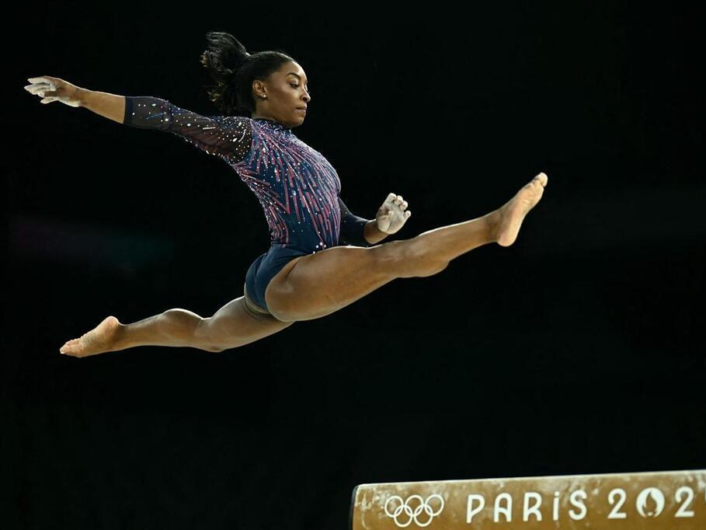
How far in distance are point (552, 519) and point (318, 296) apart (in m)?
1.10

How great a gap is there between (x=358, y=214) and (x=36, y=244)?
1863mm

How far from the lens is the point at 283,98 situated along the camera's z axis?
6.68 m

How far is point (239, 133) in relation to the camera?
6.27 metres

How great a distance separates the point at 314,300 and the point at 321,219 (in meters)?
0.58

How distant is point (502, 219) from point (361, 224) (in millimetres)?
1835

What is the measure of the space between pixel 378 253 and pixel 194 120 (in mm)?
855

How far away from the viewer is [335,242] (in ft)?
21.6

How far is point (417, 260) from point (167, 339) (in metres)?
1.89

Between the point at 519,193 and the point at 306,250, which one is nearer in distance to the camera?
the point at 519,193

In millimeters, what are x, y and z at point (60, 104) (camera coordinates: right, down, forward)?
(-1663, -914, 10839)

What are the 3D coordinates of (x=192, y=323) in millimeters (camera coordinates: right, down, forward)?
(-585, 213, 6920)

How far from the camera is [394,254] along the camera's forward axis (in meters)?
5.52

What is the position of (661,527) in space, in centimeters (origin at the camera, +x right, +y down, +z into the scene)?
(93, 79, 577)

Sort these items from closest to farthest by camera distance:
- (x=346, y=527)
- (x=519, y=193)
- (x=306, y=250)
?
(x=519, y=193) < (x=306, y=250) < (x=346, y=527)

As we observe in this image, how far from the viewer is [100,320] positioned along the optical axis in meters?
10.8

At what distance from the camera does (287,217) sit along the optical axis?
20.8 feet

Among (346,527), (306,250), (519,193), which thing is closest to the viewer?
(519,193)

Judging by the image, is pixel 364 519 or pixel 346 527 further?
pixel 346 527

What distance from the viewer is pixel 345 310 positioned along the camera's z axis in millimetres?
10508

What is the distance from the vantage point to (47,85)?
5.89 metres

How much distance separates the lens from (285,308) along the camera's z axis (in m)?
6.05

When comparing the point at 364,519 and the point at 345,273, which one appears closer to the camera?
the point at 345,273
